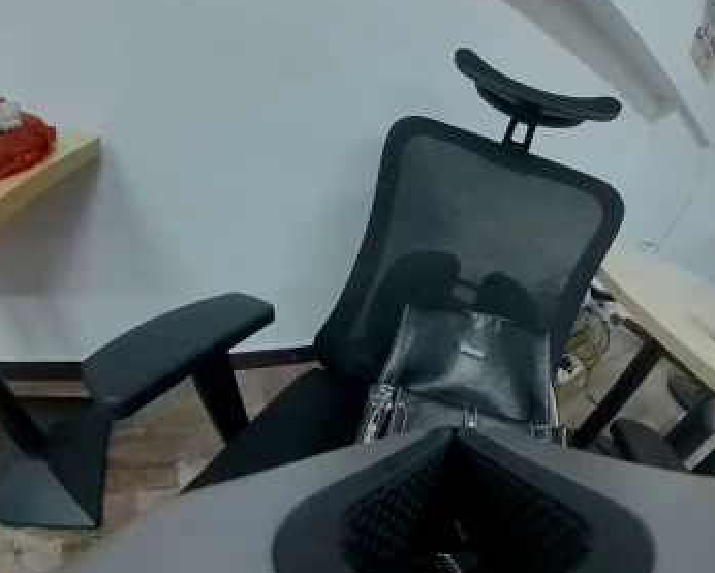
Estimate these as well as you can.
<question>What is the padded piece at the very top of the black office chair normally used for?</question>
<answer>It is used to support a seated person's head and neck.</answer>
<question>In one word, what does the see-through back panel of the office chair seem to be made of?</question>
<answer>Mesh</answer>
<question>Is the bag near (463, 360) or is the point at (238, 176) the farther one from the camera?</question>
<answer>The point at (238, 176).</answer>
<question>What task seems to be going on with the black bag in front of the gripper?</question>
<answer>The gripper seems to be approaching the black bag on the chair, perhaps to pick it up or handle it.</answer>
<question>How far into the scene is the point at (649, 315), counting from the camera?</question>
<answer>Around 326 mm.</answer>
